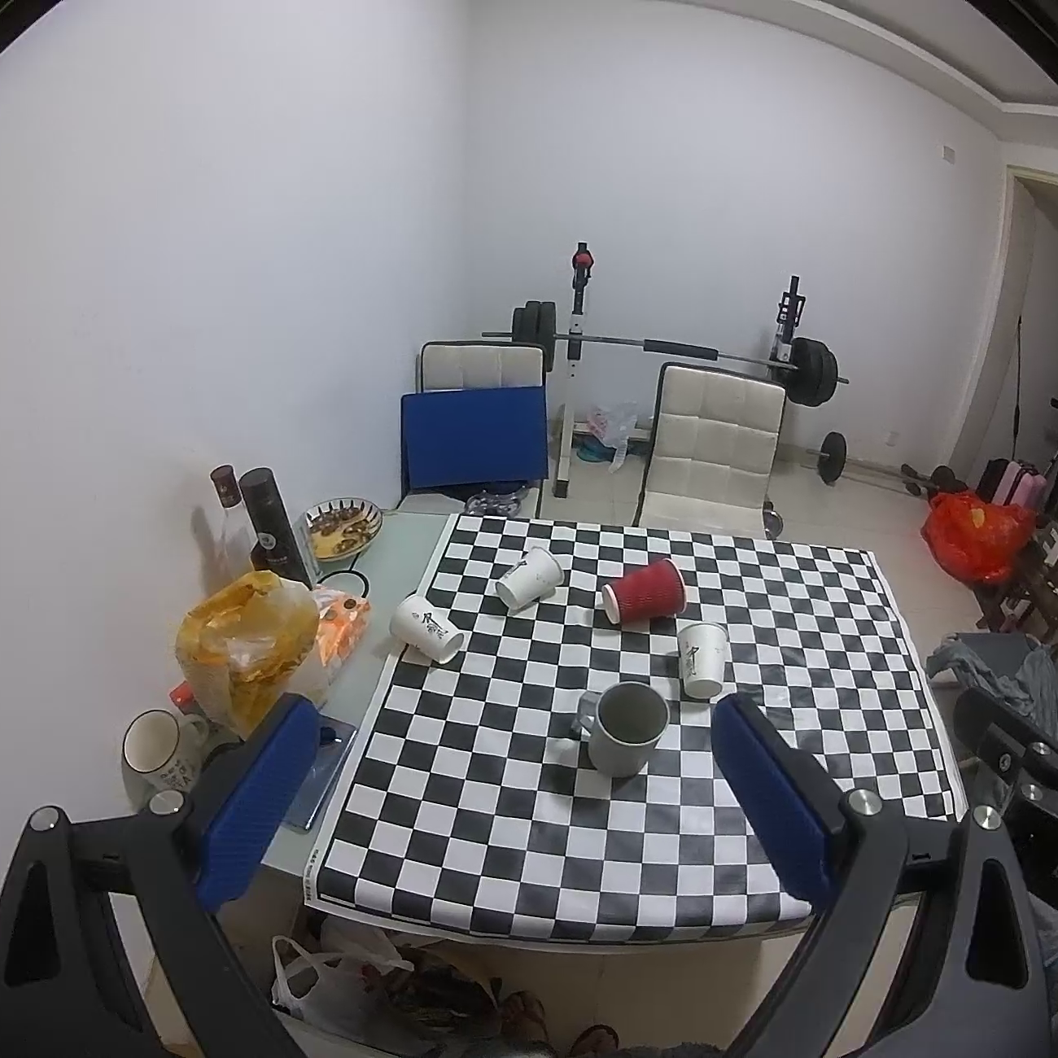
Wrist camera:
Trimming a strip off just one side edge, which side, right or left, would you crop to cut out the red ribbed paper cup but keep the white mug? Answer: right
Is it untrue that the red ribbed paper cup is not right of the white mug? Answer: yes
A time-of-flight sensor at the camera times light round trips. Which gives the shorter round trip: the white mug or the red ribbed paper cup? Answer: the white mug
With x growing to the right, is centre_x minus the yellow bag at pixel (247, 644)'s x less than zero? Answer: no
